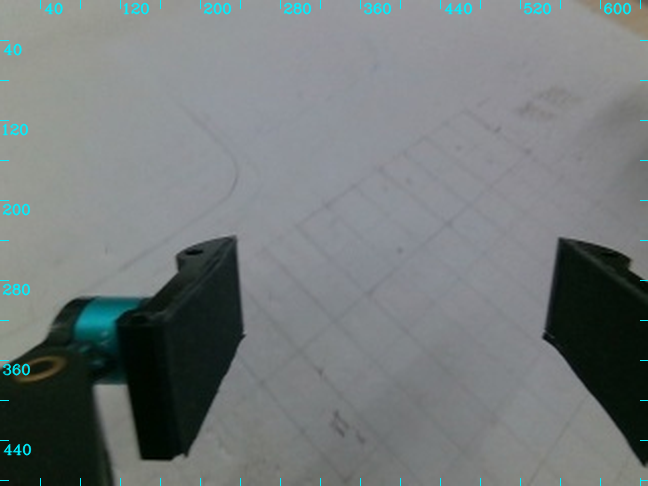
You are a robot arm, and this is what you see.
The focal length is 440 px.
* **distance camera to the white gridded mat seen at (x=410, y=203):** 22.8 centimeters
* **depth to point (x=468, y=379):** 17.9 centimeters
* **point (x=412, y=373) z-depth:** 17.9 centimeters
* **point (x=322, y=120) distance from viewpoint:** 25.7 centimeters
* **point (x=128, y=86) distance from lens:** 26.1 centimeters
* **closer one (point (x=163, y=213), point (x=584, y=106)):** point (x=163, y=213)
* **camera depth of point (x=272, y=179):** 23.0 centimeters
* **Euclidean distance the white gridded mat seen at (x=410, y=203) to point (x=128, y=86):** 17.6 centimeters
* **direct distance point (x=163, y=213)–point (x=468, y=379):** 15.8 centimeters
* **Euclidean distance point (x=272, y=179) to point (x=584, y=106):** 21.8 centimeters
